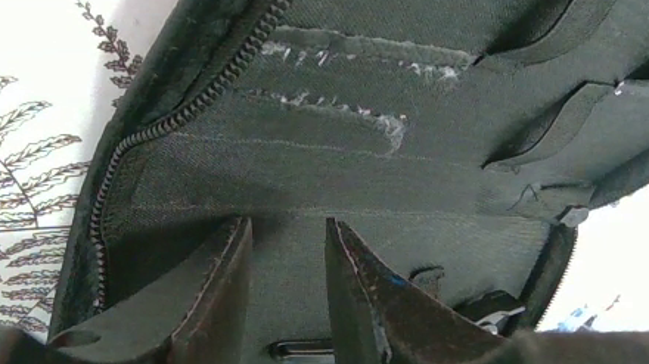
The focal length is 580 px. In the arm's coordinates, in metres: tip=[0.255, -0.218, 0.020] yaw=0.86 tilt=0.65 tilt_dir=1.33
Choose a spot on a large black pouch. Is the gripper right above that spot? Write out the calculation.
Large black pouch: pixel (460, 22)
Going straight down, the gripper lands at: (274, 218)
Gap right in the picture: about 0.037 m
Gap up in the picture: about 0.053 m
Picture right, in the arm's axes = (cos(yaw), sin(yaw)) = (cos(0.86), sin(0.86)) = (0.652, 0.758)
Picture up, in the arm's axes = (-sin(yaw), cos(yaw)) = (-0.758, 0.652)
Move = gap right * picture right + gap up * picture up = 0.037 * (0.652, 0.758) + 0.053 * (-0.758, 0.652) = (-0.016, 0.063) m
Target = tip + move = (0.255, -0.218) + (-0.016, 0.063) = (0.239, -0.155) m
Distance to move = sqrt((-0.016)^2 + 0.063^2) = 0.065 m
Lined up (within 0.02 m)? 0.065 >= 0.02, so no
